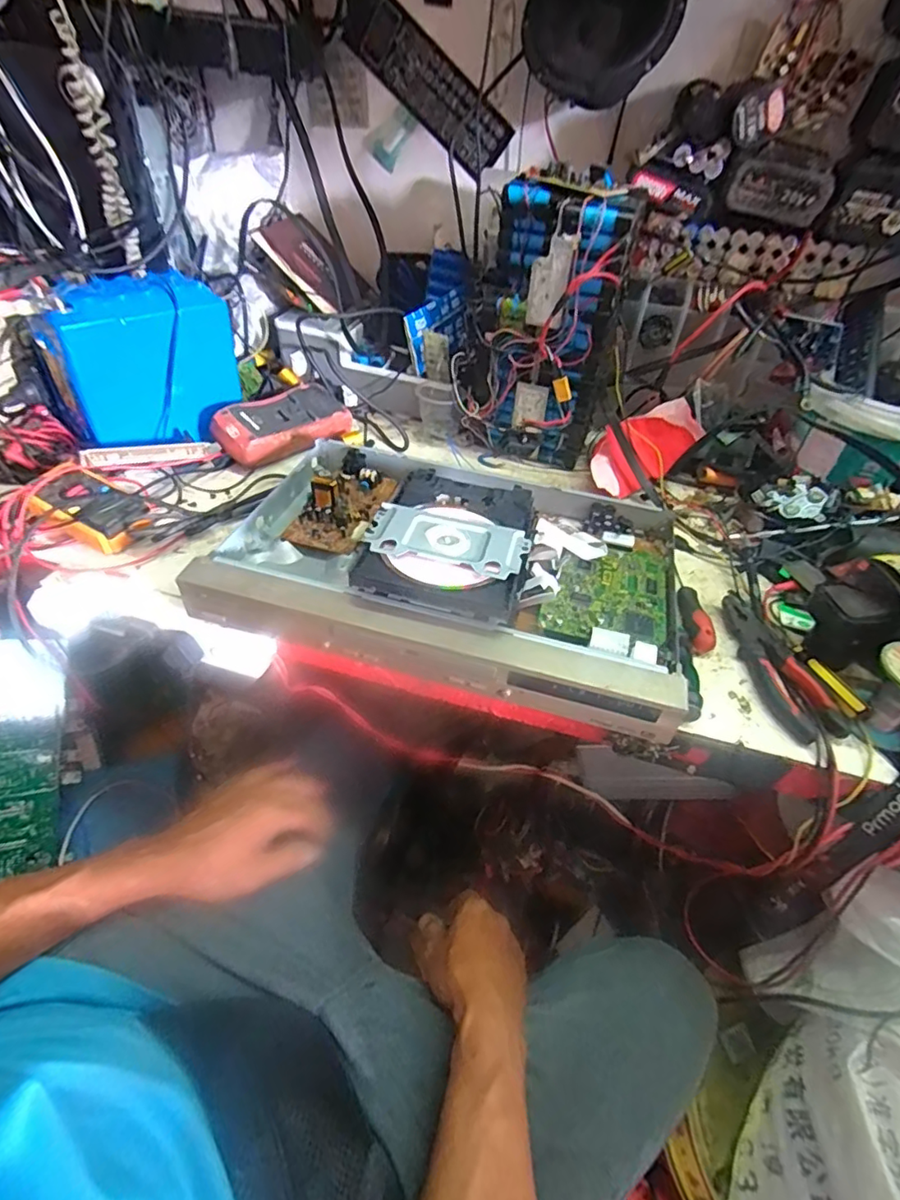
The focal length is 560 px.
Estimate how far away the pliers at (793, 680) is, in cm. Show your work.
Edges: (725, 595), (837, 738)
Actual size parallel to the image plane ≈ 16.3 cm
Size in the image = √((837 - 725)² + (738 - 595)²) = 182 px
Distance from the camera = focal length × actual size / size in the image = 560 × 16.3 / 182 = 50.2 cm
